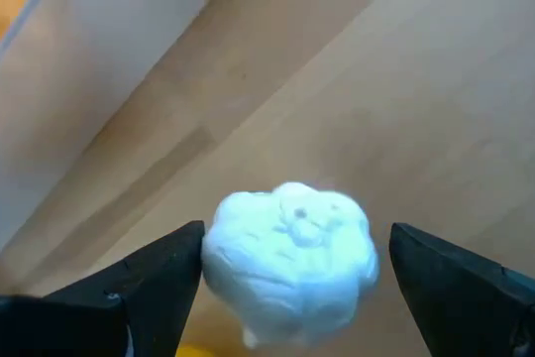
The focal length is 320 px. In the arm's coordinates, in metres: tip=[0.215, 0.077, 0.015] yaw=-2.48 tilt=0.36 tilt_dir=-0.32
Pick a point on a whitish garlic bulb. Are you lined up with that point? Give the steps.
Whitish garlic bulb: pixel (290, 258)
Going straight down, the gripper lands at: (288, 237)
Gap right in the picture ≈ 0.004 m
Gap up in the picture ≈ -0.002 m
Picture right, in the arm's axes = (cos(yaw), sin(yaw)) = (cos(-2.48), sin(-2.48)) = (-0.789, -0.614)
Picture up, in the arm's axes = (-sin(yaw), cos(yaw)) = (0.614, -0.789)
Move = gap right × picture right + gap up × picture up = 0.004 × (-0.789, -0.614) + (-0.002) × (0.614, -0.789) = (-0.004, -0.001) m
New position = tip + move = (0.215, 0.077) + (-0.004, -0.001) = (0.211, 0.076) m
Distance to move = √((-0.004)² + (-0.001)²) = 0.004 m
Lined up (within 0.02 m)? 0.004 < 0.02, so yes
